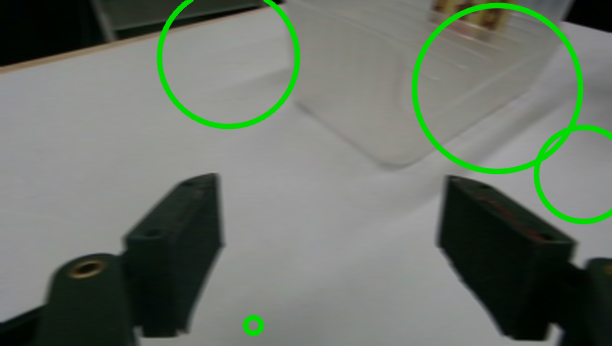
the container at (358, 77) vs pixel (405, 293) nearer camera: pixel (405, 293)
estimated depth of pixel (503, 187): 24 centimetres
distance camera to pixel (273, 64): 36 centimetres
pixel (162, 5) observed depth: 158 centimetres
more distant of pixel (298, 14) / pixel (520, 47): pixel (520, 47)
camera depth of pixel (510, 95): 31 centimetres
